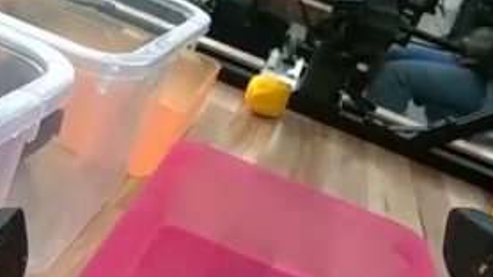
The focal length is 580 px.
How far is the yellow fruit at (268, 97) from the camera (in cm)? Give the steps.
Actual span ≈ 5.5 cm
Edges: (247, 86), (286, 106)
Apparent span = √((286 − 247)² + (106 − 86)²) = 44 px
Depth = focal length × actual span / apparent span = 580 × 5.5 / 44 = 72.5 cm
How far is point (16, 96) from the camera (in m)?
0.22
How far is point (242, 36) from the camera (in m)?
1.79
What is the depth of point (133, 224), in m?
0.35
